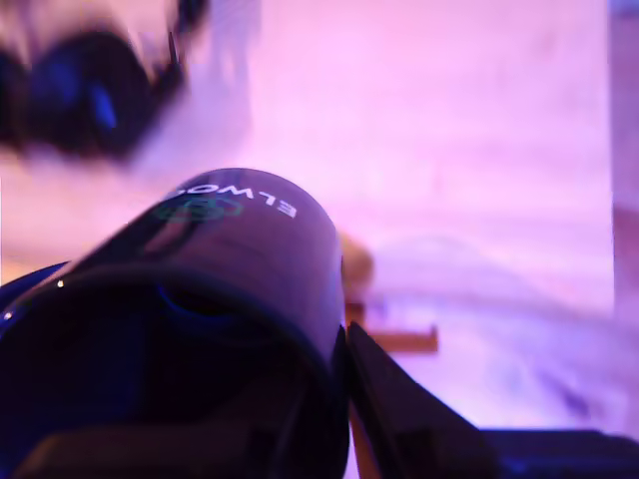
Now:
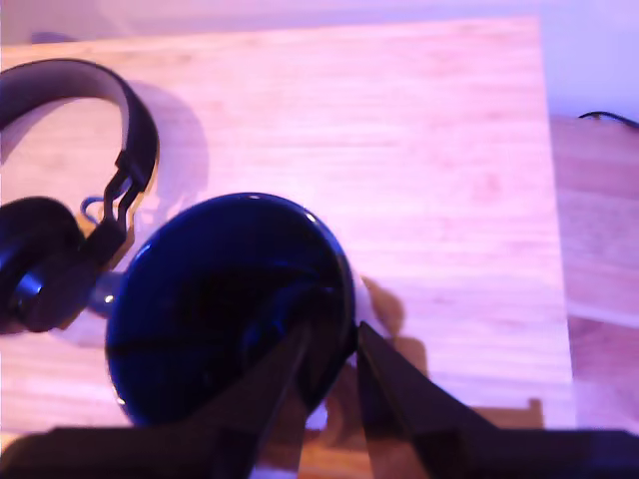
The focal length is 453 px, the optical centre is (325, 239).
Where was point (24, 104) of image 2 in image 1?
out of view
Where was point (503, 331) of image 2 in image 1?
[549, 169]
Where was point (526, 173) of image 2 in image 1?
[580, 24]
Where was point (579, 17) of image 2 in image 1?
out of view
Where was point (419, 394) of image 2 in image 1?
on the gripper
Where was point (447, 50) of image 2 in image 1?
out of view
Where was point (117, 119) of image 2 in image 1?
out of view
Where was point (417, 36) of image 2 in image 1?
out of view
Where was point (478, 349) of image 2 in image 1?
[524, 185]
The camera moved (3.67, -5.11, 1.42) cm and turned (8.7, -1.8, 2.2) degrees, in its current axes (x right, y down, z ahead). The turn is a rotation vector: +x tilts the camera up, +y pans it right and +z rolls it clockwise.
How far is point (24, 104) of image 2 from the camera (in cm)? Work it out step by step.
In image 1: out of view, so can't triangulate
Depth by eye ≈ 31.9 cm
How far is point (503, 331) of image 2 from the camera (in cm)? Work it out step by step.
In image 1: (549, 169)
Lens distortion: small
With the camera's turn undone = (549, 169) rotated by (-8.7, 1.8, -2.2) degrees = (562, 229)
Parallax in y = 229 − 331 = -102 px
Pixels from centre = 229 − 239 = -10 px
Depth = (focal length × move down − pixels from centre × move ahead) ÷ parallax = (453 × (-5.11) − (-10) × 1.42) ÷ (-102) = (-2314.83 − (-14.2)) ÷ (-102) = -2300.63 ÷ (-102) = 22.6 cm
